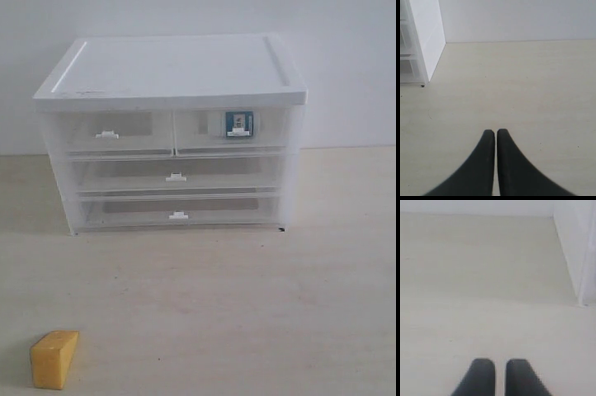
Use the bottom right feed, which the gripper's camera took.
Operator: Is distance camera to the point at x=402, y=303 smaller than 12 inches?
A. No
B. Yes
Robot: A.
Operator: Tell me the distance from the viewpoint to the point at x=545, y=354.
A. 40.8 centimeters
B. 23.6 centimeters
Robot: A.
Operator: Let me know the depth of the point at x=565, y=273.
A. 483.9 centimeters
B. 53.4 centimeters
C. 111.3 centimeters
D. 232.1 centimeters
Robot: B.
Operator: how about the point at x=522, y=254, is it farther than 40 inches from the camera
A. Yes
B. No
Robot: B.
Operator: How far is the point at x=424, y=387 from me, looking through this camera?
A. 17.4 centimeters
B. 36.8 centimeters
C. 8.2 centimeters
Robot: B.
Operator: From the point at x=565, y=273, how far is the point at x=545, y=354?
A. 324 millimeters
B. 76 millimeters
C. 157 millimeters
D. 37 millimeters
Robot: C.
